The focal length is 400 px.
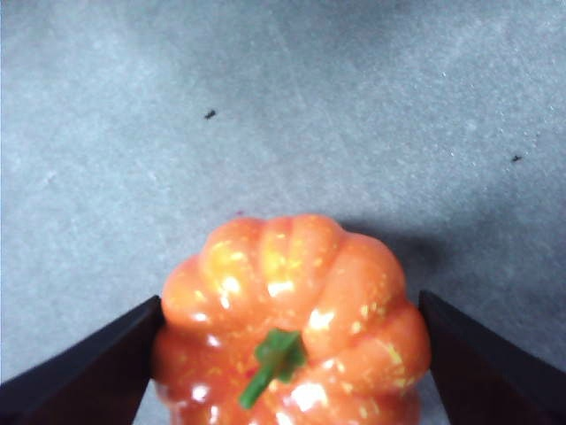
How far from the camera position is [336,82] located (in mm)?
156

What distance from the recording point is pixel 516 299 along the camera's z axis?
0.470ft

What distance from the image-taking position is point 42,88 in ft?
0.543

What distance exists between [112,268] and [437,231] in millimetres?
124

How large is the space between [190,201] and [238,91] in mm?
48

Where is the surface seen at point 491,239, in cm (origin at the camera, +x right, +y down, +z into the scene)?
(7.3, 1.0, 14.6)

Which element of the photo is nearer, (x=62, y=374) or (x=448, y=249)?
(x=62, y=374)

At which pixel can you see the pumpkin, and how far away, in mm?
[293, 323], 97 mm

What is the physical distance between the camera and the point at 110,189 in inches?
6.26

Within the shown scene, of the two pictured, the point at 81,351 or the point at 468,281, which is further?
the point at 468,281

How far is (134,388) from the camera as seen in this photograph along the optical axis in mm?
103

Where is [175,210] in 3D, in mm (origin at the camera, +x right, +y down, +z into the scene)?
(-45, 0, 156)

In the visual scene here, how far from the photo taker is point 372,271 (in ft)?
0.327

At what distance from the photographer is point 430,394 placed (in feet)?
0.468

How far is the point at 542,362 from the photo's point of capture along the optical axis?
0.081 meters

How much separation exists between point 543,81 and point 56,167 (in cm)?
19.2

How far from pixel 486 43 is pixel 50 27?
0.177 metres
